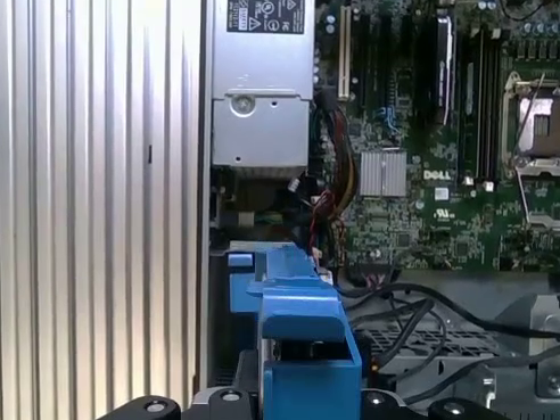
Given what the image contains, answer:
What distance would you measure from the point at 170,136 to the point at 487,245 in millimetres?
334

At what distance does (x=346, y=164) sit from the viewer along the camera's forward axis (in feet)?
1.235

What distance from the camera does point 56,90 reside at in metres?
0.442

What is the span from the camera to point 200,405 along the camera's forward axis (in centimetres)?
11.6

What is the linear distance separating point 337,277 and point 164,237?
177mm

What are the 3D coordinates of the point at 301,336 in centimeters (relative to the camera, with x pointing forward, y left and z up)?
(10.7, -0.5, -3.0)

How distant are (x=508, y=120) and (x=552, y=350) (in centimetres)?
22.5

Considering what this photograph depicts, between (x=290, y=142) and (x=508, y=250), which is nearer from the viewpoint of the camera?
(x=290, y=142)

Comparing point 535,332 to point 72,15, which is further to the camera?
point 72,15

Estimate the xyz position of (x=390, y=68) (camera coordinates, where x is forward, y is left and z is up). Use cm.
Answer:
(44.6, -10.6, 13.5)

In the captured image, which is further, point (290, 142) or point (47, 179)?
point (47, 179)

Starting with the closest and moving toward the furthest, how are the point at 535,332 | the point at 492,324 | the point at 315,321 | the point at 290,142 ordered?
the point at 315,321 → the point at 290,142 → the point at 535,332 → the point at 492,324

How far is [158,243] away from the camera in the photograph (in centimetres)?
44.8

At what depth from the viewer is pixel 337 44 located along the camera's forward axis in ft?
1.430

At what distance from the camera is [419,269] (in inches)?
17.67

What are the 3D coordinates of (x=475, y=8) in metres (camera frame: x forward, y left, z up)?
(0.443, -0.184, 0.190)

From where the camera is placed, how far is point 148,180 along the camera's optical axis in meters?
0.450

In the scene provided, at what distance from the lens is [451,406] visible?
115mm

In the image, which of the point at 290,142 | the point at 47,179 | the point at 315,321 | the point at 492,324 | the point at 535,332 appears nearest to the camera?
the point at 315,321

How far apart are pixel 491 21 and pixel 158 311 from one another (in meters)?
0.428

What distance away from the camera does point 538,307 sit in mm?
370

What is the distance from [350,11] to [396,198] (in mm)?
181

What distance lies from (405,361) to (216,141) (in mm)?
232
